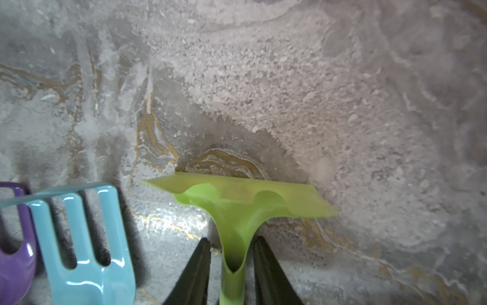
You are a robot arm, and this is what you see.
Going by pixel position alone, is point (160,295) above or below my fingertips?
below

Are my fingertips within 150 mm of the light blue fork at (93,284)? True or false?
true

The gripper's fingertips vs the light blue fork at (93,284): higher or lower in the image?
higher

